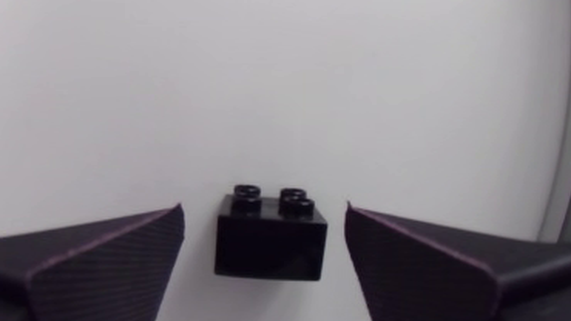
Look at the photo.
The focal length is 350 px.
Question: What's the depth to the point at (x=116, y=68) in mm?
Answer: Roughly 117 millimeters.

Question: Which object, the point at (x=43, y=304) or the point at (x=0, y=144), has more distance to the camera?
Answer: The point at (x=0, y=144).

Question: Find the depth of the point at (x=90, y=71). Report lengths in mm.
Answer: Roughly 116 millimeters.

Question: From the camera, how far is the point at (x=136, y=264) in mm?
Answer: Roughly 72 millimeters.

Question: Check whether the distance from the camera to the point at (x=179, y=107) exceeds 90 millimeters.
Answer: Yes.

